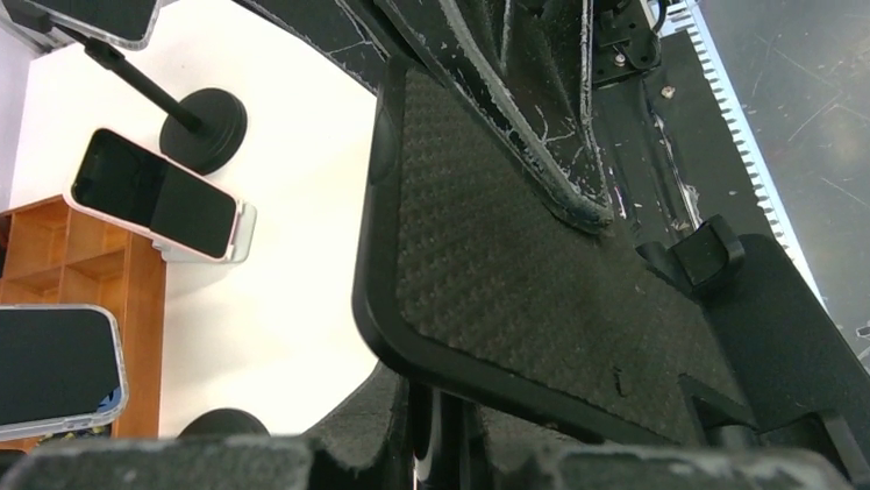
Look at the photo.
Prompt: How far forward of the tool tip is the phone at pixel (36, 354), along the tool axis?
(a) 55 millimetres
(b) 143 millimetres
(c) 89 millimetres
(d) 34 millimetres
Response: a

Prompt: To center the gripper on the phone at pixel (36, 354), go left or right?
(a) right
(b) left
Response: b

